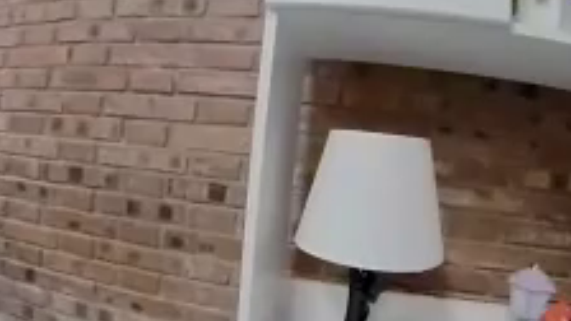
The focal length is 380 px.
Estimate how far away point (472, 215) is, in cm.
73.7
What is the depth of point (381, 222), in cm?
46.4
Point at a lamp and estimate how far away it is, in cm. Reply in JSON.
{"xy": [370, 217], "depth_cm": 46.6}
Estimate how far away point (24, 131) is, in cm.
88.4
